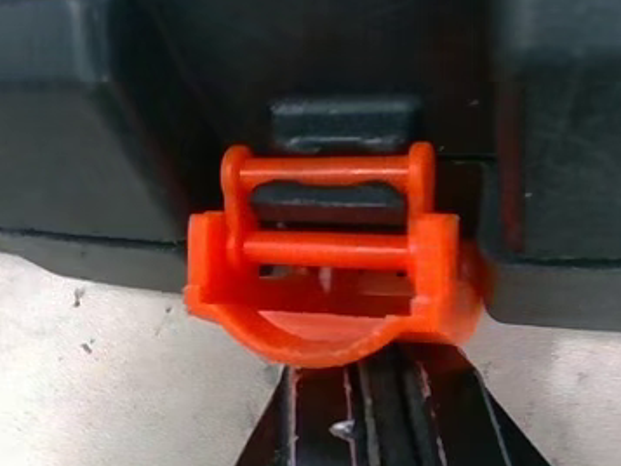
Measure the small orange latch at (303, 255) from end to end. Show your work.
Physical span ≈ 3.2 cm
Endpoints: (187, 258), (474, 252)
Span in pixels = √((474 - 187)² + (258 - 252)²) = 287 px
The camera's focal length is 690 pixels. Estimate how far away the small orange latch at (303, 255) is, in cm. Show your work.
Distance = focal length · physical span / span in pixels = 690 · 3.2 / 287 = 7.7 cm
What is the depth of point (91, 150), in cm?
6.7
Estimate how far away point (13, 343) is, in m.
0.134
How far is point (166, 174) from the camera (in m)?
0.070
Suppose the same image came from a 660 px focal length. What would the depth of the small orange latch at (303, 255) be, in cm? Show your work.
Distance = focal length · physical span / span in pixels = 660 · 3.2 / 287 = 7.4 cm
